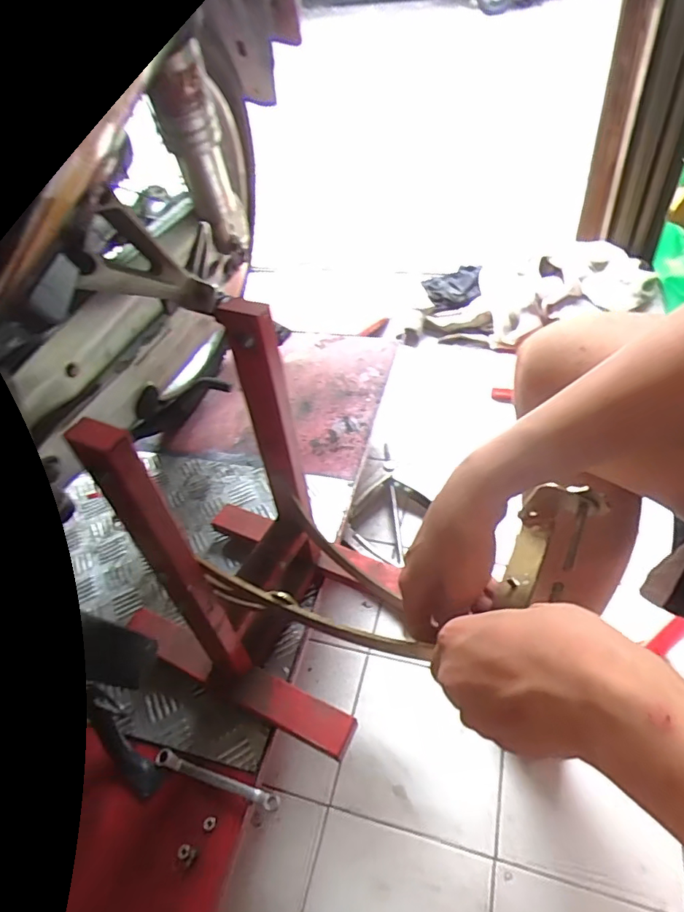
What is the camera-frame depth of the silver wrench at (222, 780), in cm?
51.2
